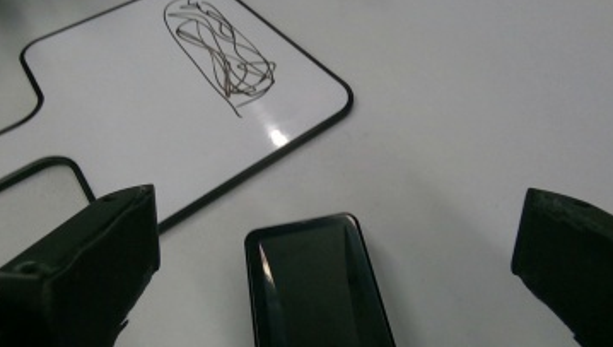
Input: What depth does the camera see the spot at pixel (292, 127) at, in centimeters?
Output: Its depth is about 21.9cm.
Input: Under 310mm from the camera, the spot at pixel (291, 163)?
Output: Yes.
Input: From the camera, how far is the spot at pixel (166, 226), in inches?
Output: 7.3in from the camera.
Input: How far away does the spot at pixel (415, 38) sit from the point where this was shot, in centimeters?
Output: It's roughly 26.7cm from the lens.
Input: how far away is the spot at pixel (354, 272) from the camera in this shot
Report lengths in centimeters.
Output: The camera is 14.6cm from the spot at pixel (354, 272).
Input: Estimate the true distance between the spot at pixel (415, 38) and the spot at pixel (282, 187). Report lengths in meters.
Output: About 0.154m apart.
